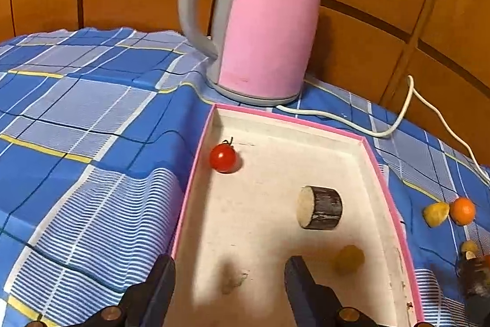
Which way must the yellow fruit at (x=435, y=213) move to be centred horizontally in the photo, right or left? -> left
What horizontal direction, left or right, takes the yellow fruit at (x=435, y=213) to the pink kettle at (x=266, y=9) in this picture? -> left
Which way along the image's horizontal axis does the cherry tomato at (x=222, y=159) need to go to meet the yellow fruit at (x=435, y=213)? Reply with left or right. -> right
